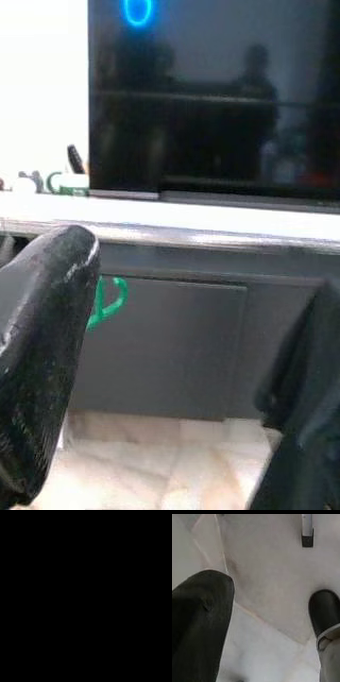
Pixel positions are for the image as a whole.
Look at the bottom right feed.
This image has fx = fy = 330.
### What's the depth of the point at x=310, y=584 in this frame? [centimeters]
60.6 cm

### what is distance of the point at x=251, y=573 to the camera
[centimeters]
62.4 cm

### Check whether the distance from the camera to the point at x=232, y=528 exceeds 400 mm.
yes

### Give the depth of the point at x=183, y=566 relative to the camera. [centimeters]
64.6 cm

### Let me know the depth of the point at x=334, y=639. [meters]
0.358 m

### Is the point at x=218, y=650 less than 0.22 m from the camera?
yes

